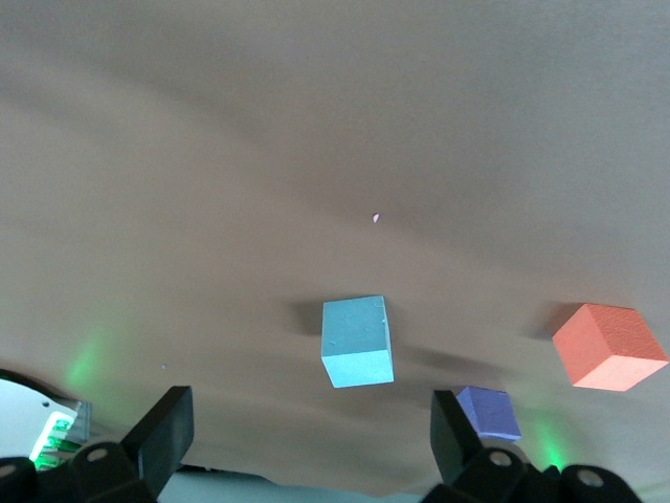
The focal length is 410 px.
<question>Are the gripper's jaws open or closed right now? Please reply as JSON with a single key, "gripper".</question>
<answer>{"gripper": "open"}</answer>
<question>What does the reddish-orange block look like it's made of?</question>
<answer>Possibly foam or painted wood</answer>
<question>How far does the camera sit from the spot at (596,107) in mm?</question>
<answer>Depth: 259 millimetres.</answer>
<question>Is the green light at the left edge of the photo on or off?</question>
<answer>On</answer>
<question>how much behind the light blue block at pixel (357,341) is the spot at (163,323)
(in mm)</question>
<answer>Roughly 62 millimetres farther from the camera.</answer>
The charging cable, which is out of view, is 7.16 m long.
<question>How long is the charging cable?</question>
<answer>The charging cable is 7.16 m long.</answer>
